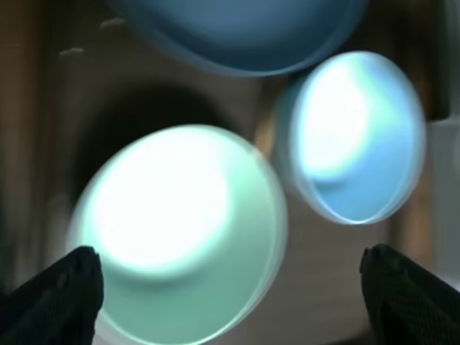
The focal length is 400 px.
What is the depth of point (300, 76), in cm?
30.7
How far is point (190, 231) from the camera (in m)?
0.264
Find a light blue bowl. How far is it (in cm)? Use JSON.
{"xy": [350, 142], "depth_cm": 32.9}
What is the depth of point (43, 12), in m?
0.226
